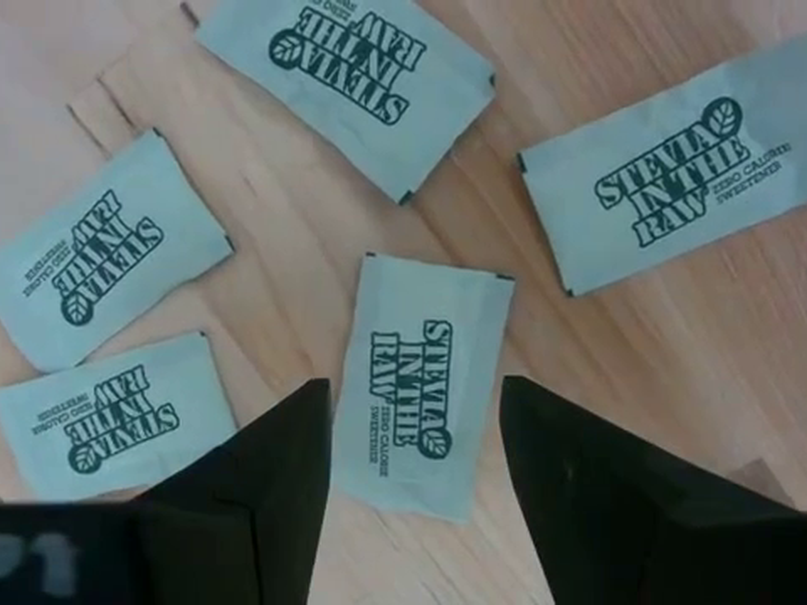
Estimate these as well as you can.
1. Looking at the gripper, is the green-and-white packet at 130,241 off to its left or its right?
left
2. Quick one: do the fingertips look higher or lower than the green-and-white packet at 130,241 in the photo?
lower
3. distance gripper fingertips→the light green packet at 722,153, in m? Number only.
0.082
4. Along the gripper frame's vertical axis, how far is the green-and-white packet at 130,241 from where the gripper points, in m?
up: 0.026
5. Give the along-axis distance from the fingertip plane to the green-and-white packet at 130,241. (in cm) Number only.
3.2
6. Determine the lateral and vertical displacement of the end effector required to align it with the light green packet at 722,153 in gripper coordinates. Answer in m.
right: 0.064, up: 0.047
